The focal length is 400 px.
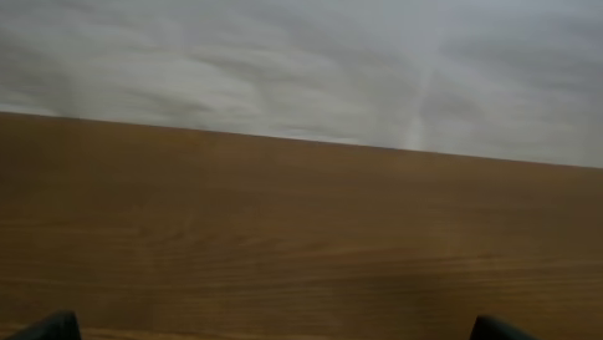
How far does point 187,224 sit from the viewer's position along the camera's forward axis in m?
0.407

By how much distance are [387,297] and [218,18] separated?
41.9 cm

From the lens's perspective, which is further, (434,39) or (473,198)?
(434,39)

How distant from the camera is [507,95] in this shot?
64.4cm

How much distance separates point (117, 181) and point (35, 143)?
147mm

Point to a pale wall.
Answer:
[279, 40]

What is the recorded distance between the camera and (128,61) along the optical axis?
0.565m

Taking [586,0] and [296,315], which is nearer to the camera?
[296,315]

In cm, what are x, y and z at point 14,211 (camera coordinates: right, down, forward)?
(-28.9, 4.1, 38.0)

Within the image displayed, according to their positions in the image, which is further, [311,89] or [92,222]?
[311,89]

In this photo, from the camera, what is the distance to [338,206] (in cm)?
48.6

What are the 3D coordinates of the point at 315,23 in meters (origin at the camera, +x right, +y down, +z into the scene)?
(0.017, -0.202, 0.570)

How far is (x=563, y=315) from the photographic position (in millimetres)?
376

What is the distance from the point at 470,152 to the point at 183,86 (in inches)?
18.61

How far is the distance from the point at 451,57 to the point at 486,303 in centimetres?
37.2

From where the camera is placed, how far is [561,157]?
27.74 inches

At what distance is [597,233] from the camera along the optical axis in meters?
0.521

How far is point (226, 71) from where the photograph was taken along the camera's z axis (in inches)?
23.15
